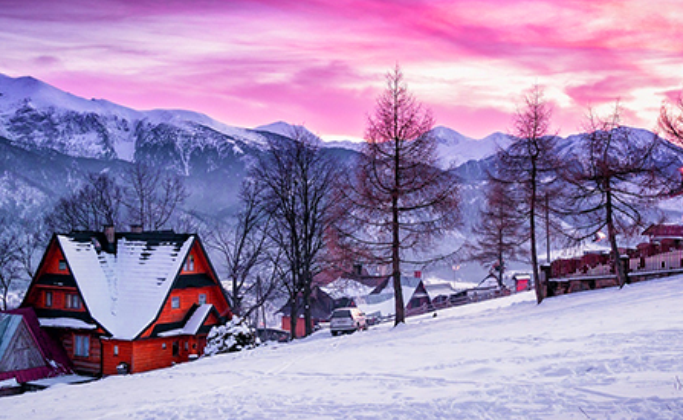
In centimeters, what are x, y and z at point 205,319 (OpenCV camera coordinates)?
(-808, 652, 3308)

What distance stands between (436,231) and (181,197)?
22117 millimetres

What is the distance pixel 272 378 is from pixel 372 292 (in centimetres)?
6503

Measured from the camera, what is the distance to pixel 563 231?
2632 cm

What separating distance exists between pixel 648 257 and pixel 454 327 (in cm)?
1769

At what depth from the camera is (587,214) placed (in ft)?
91.5

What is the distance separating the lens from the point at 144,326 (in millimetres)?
30231

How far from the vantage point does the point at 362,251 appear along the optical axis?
25.7 meters

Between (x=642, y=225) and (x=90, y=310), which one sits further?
(x=90, y=310)

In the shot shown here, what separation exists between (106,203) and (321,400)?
3350 centimetres

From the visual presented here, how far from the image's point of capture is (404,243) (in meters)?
26.1

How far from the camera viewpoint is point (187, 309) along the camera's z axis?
33329mm

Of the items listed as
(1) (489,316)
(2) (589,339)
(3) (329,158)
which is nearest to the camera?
(2) (589,339)

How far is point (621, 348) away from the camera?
1222cm

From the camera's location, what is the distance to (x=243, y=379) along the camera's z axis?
48.6ft

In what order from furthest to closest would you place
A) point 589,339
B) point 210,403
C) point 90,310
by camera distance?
point 90,310
point 589,339
point 210,403

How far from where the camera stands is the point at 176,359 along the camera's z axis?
1270 inches

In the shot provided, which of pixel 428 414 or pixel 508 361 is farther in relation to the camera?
pixel 508 361

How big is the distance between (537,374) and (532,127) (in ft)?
61.3

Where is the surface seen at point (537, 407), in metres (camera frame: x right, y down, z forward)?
(3.06, 3.08, 8.87)

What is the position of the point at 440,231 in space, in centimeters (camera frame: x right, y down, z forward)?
(453, 97, 2562)

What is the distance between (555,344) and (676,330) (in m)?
2.68

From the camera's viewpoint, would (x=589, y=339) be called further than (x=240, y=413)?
Yes
